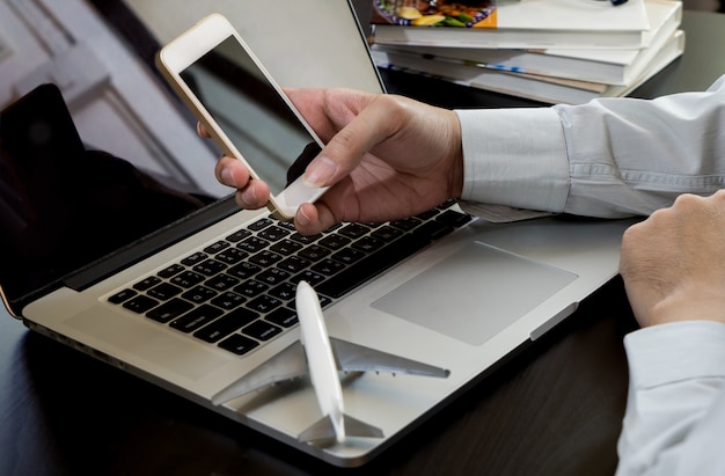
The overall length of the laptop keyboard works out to 23 centimetres.
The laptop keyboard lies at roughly 90 centimetres from the camera.
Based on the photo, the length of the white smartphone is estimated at 13 centimetres.
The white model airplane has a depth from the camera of 76 centimetres.
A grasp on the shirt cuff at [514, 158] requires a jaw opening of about 8 centimetres.
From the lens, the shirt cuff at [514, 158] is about 97 centimetres away.
